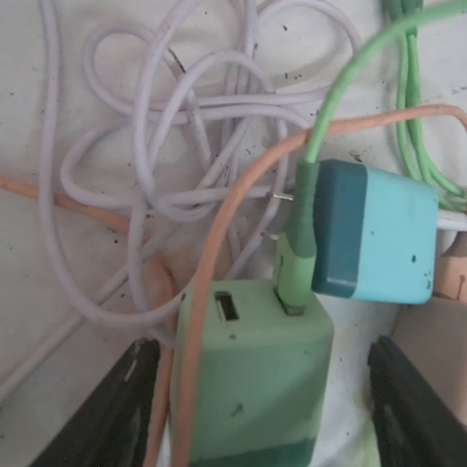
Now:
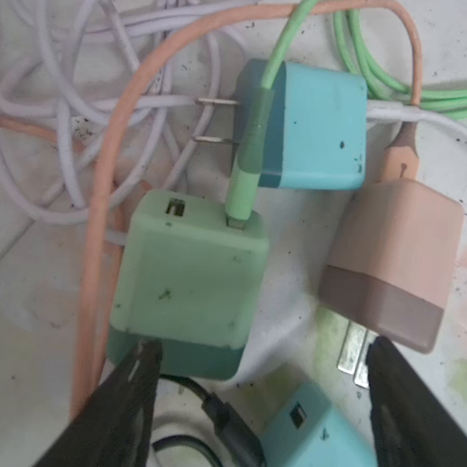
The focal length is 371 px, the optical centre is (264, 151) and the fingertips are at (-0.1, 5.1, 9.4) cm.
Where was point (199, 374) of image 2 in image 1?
out of view
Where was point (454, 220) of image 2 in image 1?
out of view
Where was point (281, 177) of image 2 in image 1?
[355, 289]
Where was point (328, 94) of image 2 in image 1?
[403, 204]
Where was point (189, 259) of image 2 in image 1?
[255, 371]
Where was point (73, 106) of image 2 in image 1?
[150, 201]
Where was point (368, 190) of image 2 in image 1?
[432, 305]
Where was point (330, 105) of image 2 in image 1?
[405, 216]
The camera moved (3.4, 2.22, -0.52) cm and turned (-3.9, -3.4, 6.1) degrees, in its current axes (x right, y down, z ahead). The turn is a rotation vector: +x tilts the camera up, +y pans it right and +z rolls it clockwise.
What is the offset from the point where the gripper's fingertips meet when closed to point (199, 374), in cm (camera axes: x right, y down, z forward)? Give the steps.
In image 1: out of view, so can't triangulate
Estimated depth ≈ 10.6 cm
Right of the camera ≈ -1.9 cm
Down from the camera ≈ 6.0 cm
From the fingertips = (right, down, depth) - fingertips = (-1.9, 6.0, 10.6) - (-0.1, 5.1, 9.4) = (-1.8, 0.9, 1.2) cm
Would the fingertips close on that exact spot? maybe
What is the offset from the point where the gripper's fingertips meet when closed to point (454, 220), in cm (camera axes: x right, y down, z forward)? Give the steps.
In image 1: out of view, so can't triangulate
Estimated depth ≈ 11.8 cm
Right of the camera = (x - centre x) * depth / focal length = (454 - 264) * 11.8 / 371 = 6.0 cm
Down from the camera = (y - centre y) * depth / focal length = (220 - 151) * 11.8 / 371 = 2.2 cm
From the fingertips = (right, down, depth) - fingertips = (6.0, 2.2, 11.8) - (-0.1, 5.1, 9.4) = (6.1, -2.9, 2.4) cm
Would the fingertips close on that exact spot? no
